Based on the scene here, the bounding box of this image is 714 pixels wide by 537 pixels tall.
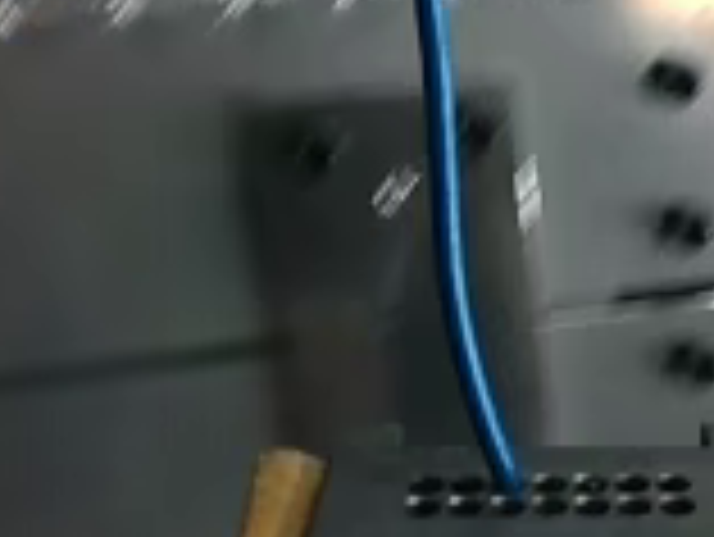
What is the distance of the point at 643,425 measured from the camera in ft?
0.910

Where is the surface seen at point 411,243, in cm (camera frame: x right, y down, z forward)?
(1.0, -0.5, 26.3)

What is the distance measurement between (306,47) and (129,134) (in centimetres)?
3.6

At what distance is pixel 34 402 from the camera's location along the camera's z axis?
10.48 inches

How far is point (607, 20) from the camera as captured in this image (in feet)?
0.856

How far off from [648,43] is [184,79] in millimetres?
88

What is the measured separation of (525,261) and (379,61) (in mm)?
48

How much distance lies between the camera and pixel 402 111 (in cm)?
26.2

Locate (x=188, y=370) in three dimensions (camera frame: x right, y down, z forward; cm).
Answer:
(-3.2, 2.0, 26.7)

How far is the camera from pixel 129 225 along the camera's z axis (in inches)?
10.28

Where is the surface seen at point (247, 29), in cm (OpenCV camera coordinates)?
(-2.0, -4.4, 25.7)

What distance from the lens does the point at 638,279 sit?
0.272 m

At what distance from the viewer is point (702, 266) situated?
27.2cm

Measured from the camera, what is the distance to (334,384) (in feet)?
0.881

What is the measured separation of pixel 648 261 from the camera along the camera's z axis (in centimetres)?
27.2

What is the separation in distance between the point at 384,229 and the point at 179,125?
0.138 feet

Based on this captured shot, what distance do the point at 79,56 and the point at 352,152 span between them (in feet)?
0.168

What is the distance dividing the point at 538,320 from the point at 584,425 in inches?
0.98
